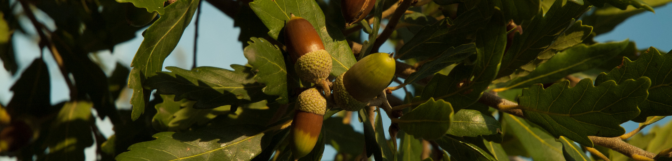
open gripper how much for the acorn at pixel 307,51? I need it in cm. Around 1.5 cm, I'd say.
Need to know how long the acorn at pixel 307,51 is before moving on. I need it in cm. 3.7 cm end to end.
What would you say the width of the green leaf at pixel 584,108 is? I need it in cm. Just about 2.8 cm.
